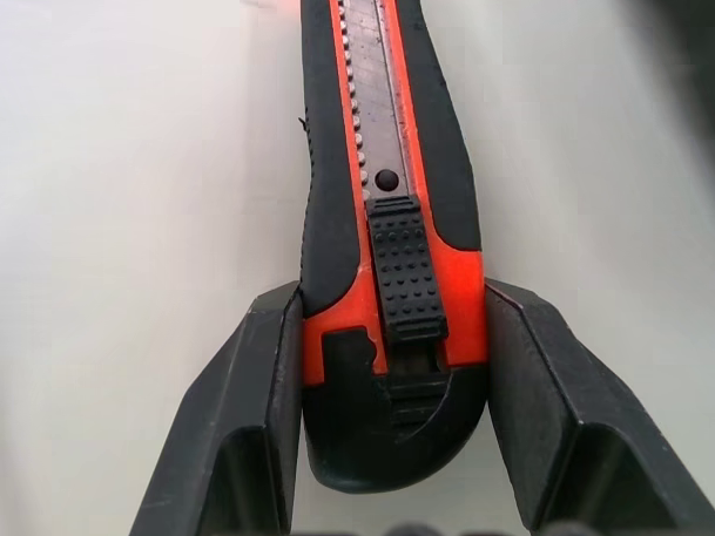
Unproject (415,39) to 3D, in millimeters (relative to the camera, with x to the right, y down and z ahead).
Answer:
(12, -50, 102)

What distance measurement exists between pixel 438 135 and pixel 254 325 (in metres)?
0.053

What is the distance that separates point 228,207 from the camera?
0.360ft

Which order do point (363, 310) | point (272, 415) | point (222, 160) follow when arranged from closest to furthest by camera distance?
1. point (272, 415)
2. point (363, 310)
3. point (222, 160)

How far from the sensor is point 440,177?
0.301 ft

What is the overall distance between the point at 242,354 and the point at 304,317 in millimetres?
18

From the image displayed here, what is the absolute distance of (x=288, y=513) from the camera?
0.069 metres

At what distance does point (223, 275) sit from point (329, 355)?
0.037 m

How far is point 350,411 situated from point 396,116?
5.8 cm

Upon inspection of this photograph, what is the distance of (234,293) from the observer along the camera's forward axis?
0.104 meters

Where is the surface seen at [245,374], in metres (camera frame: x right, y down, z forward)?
(-0.016, 0.015, 0.064)

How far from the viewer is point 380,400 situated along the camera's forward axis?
80 millimetres

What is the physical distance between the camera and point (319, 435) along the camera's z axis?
0.262ft

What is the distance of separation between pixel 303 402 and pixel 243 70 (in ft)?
0.291

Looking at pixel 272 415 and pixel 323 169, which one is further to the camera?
pixel 323 169

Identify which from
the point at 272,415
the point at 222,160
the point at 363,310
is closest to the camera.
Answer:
the point at 272,415

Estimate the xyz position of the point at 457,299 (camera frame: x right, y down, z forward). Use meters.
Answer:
(0.018, 0.006, 0.085)

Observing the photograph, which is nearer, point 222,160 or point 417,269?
point 417,269

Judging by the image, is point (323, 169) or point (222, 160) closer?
point (323, 169)

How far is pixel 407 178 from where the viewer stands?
91mm

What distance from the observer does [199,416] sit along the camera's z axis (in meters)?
0.061

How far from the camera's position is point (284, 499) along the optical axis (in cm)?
6.6

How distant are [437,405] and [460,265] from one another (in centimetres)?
2.6
